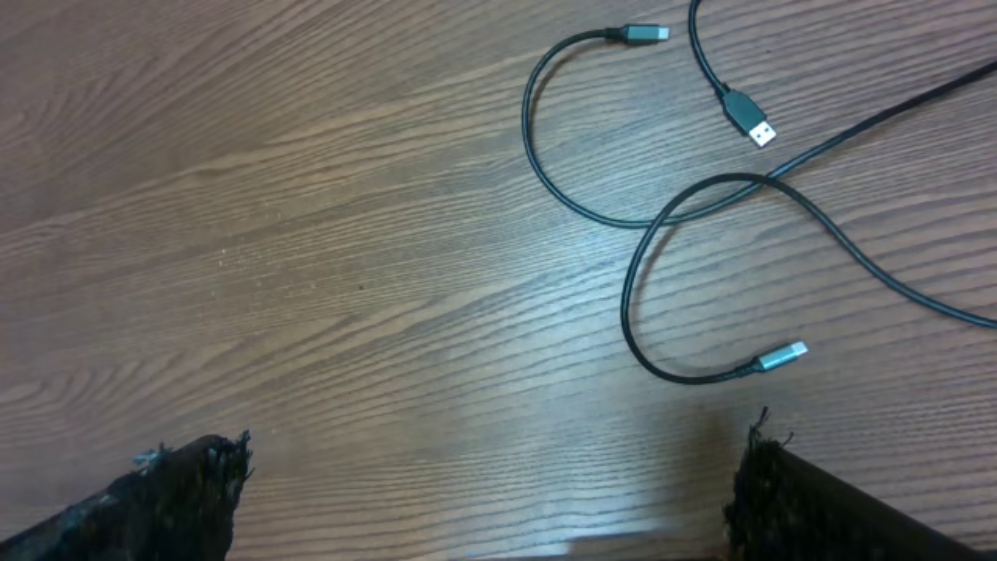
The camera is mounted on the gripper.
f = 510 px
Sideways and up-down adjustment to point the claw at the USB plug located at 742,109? right by 15.7 cm and up by 3.6 cm
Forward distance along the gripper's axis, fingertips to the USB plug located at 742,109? 26.6 cm
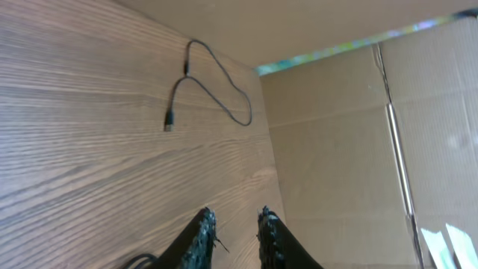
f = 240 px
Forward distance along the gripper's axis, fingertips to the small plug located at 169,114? 35.5 cm
